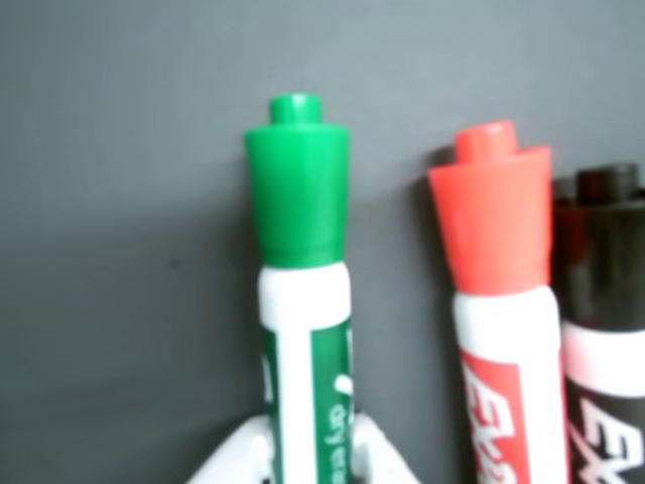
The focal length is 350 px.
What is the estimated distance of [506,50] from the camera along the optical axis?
6.5cm

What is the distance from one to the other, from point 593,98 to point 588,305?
0.129 feet

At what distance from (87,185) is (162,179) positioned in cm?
1.6

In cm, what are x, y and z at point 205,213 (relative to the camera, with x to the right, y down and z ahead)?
(-2.5, -0.7, 7.5)

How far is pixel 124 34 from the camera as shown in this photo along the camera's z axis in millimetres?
66

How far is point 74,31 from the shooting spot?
6.6 centimetres

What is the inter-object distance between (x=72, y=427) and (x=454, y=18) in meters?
0.128

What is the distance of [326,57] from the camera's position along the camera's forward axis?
6.6cm

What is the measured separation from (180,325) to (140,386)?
0.021 meters

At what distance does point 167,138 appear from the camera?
0.232ft

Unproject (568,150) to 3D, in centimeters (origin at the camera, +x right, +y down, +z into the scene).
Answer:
(4.9, -1.9, 6.9)

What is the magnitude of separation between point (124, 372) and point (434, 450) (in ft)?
0.260

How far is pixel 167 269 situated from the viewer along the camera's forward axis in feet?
0.257

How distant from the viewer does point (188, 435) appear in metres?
0.090

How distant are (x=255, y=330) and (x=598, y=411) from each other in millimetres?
70

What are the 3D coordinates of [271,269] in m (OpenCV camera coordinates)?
(-0.008, 0.004, 0.060)

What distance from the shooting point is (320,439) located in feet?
0.211

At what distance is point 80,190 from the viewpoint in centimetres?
7.4

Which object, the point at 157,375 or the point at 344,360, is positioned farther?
the point at 157,375

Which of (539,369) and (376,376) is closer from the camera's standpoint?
(539,369)
